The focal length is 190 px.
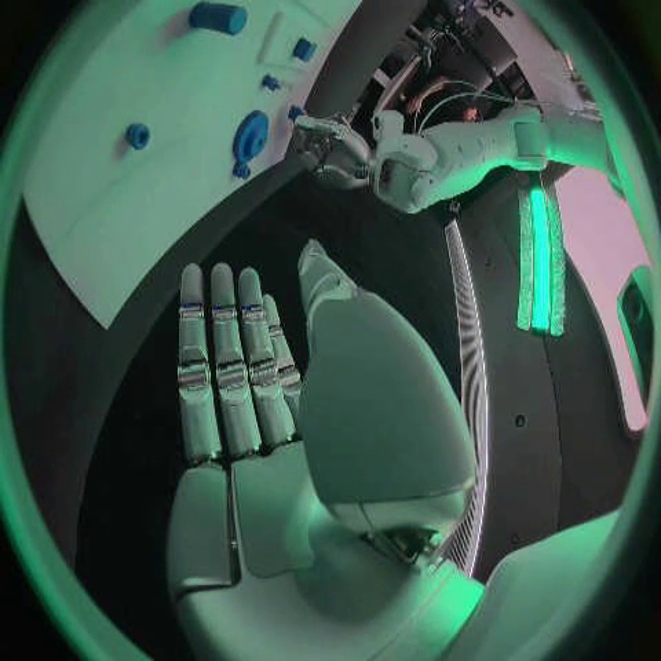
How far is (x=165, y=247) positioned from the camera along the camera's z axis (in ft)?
0.554

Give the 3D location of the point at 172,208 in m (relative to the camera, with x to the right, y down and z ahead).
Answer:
(-0.167, -0.107, 0.146)

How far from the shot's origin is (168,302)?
0.794ft

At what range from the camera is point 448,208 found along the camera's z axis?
207.3 centimetres

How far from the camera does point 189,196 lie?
6.34 inches

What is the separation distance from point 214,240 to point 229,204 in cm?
6.2

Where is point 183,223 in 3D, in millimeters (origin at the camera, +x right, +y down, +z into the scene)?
(-179, -108, 180)

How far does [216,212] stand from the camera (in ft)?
0.839

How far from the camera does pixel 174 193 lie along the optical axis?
13.5 cm

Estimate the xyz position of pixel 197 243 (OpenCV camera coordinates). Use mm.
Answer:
(-208, -114, 249)

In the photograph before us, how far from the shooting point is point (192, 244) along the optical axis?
23.6cm

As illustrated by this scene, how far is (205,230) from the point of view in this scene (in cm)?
25.4

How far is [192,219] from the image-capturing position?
19.2cm
